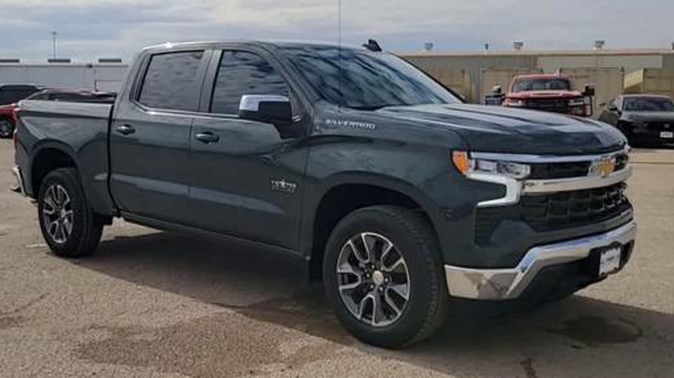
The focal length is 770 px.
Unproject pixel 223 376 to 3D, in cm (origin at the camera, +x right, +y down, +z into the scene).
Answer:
(-63, 103, 423)

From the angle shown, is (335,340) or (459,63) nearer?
(335,340)

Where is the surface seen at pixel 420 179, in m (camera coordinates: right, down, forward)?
(0.47, -0.05, 4.38)

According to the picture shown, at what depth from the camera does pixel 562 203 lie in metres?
4.39

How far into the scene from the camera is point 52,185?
7.02 m

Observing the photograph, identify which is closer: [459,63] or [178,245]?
[178,245]

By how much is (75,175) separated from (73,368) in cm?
288

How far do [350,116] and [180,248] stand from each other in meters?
3.40

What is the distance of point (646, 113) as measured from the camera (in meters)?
21.1

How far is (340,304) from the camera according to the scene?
4811 mm

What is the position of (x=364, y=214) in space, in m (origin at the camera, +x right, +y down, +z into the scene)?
(0.17, 0.15, 4.66)

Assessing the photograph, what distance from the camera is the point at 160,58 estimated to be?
6.32 meters

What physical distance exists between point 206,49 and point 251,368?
2.68 metres

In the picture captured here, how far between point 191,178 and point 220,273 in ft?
3.77

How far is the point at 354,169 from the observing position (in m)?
4.66

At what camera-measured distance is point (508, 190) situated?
4.17 meters

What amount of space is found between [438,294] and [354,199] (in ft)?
3.05

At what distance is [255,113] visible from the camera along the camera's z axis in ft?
16.2

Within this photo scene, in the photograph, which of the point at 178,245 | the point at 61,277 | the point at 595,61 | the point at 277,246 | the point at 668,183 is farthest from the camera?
the point at 595,61

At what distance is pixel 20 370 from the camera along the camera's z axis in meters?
4.29

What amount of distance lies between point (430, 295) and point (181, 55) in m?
3.04

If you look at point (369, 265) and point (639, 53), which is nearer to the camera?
point (369, 265)

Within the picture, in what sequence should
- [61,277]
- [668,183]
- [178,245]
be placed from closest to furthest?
[61,277], [178,245], [668,183]
